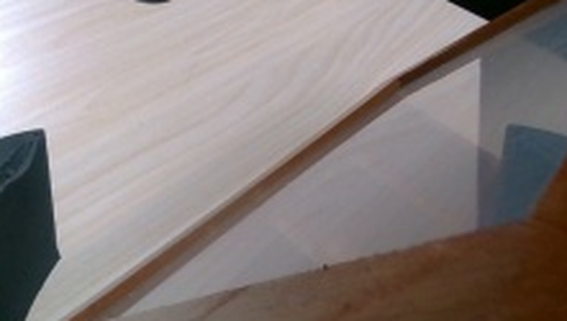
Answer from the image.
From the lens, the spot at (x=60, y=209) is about 28.3 centimetres away.
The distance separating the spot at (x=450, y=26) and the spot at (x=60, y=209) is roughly 40.0 centimetres.
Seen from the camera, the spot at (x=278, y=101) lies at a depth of 39.3 centimetres.
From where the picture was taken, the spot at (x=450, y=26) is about 53.5 centimetres away.
